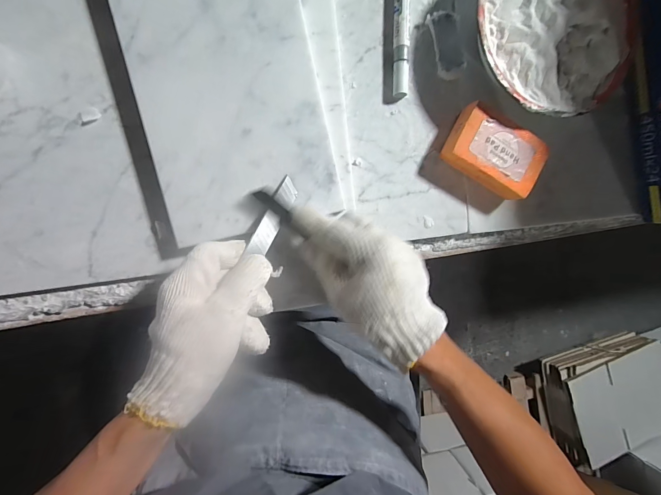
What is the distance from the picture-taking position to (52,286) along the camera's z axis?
290 mm

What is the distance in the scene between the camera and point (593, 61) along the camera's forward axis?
32.0 centimetres

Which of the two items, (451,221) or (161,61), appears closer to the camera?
(161,61)

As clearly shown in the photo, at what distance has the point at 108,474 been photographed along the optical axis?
0.22 m

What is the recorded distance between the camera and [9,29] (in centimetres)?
27.3

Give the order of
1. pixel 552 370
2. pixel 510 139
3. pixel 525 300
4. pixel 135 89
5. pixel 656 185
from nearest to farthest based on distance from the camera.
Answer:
pixel 135 89
pixel 510 139
pixel 656 185
pixel 552 370
pixel 525 300

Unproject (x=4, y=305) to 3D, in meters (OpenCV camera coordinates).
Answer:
(-0.287, 0.051, 0.296)

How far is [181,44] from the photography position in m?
0.28

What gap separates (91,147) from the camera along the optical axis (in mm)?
290

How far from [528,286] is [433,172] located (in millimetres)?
1202

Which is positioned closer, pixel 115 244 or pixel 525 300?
pixel 115 244

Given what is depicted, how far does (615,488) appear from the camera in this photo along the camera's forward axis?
1.07m

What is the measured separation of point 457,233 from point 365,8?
0.24m

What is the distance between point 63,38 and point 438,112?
342 millimetres

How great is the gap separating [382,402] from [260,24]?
15.17 inches

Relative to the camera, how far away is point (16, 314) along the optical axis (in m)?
0.30

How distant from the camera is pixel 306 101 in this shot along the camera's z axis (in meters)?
0.30

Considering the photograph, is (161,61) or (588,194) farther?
(588,194)

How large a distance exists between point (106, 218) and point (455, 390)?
324mm

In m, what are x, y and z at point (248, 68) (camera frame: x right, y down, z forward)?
(-0.070, -0.153, 0.288)

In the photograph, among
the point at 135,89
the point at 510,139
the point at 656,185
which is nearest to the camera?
the point at 135,89

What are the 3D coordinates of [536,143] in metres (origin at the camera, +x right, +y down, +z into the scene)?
(0.205, -0.103, 0.334)

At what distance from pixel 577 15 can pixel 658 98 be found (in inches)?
5.56
